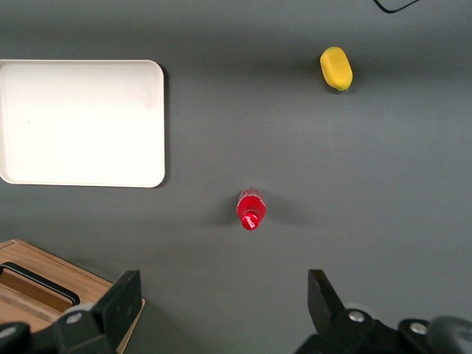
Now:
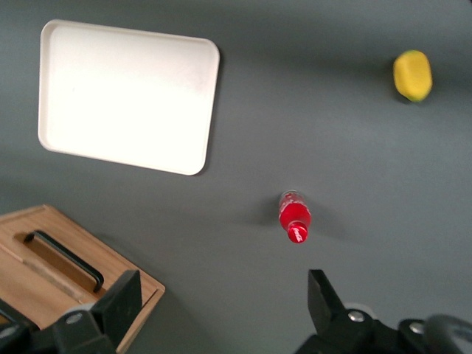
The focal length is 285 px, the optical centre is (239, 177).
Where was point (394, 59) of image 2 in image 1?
[319, 56]
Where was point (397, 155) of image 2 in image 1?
[337, 141]
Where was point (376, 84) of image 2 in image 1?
[308, 80]
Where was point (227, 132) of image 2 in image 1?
[181, 142]
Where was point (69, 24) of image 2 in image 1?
[16, 62]
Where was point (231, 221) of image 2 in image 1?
[198, 225]
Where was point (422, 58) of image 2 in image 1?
[341, 52]
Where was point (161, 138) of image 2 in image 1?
[120, 156]
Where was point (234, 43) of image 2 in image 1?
[176, 60]
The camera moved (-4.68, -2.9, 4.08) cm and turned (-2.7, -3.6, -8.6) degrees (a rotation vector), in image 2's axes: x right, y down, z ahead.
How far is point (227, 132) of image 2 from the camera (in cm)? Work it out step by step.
Match in image 1: (181, 142)
Lens distortion: small
Corrected for the turn = (181, 142) rotated by (2.7, 3.6, 8.6) degrees = (206, 122)
Shift in x = 206 - 227 = -21 px
Pixels from centre = 206 - 239 = -33 px
Depth = (focal length * move right - pixels from centre * move ahead) / shift = (285 * (-4.68) - (-33) * 4.08) / (-21) = (-1333.8 - (-134.64)) / (-21) = -1199.16 / (-21) = 57.1 cm
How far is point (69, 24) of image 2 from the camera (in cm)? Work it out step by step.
Match in image 1: (16, 62)
Lens distortion: small
Corrected for the turn = (16, 62) rotated by (2.7, 3.6, 8.6) degrees = (59, 21)
Shift in x = 59 - 69 = -10 px
Pixels from centre = 59 - 239 = -180 px
Depth = (focal length * move right - pixels from centre * move ahead) / shift = (285 * (-4.68) - (-180) * 4.08) / (-10) = (-1333.8 - (-734.4)) / (-10) = -599.4 / (-10) = 59.9 cm
